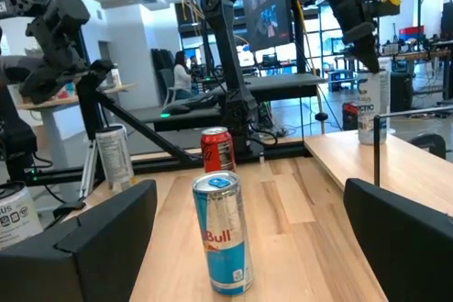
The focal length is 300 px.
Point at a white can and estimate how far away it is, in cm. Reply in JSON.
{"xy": [111, 136], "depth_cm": 59.1}
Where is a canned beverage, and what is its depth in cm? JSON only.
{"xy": [215, 141], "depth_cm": 59.3}
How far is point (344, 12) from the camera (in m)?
0.575
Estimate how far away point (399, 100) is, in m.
4.375
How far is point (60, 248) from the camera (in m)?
0.059
